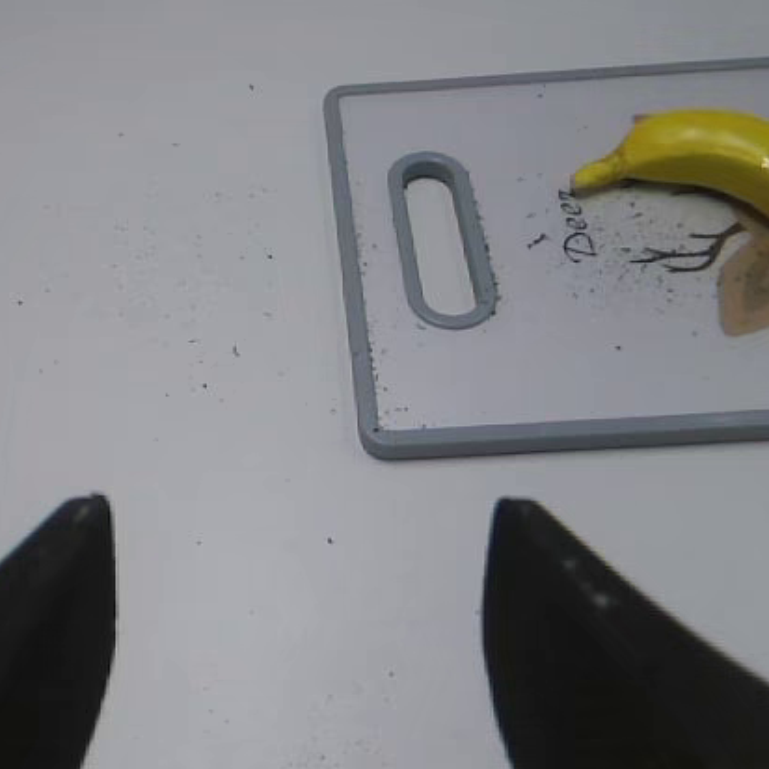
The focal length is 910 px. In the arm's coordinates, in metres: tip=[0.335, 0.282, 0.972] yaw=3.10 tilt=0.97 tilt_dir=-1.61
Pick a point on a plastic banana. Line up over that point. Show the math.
Plastic banana: at (738, 155)
Going straight down, the gripper lands: below the picture
Gap right in the picture ≈ 0.201 m
Gap up in the picture ≈ 0.265 m
Picture right, in the arm's axes = (cos(yaw), sin(yaw)) = (cos(3.10), sin(3.10)) = (-0.999, 0.042)
Picture up, in the arm's axes = (-sin(yaw), cos(yaw)) = (-0.042, -0.999)
Move = gap right * picture right + gap up * picture up = 0.201 * (-0.999, 0.042) + 0.265 * (-0.042, -0.999) = (-0.212, -0.256) m
Goal = tip + move = (0.335, 0.282) + (-0.212, -0.256) = (0.123, 0.026) m
Length of the move = sqrt((-0.212)^2 + (-0.256)^2) = 0.332 m
Lined up to begin with (within 0.02 m)? 0.332 >= 0.02, so no
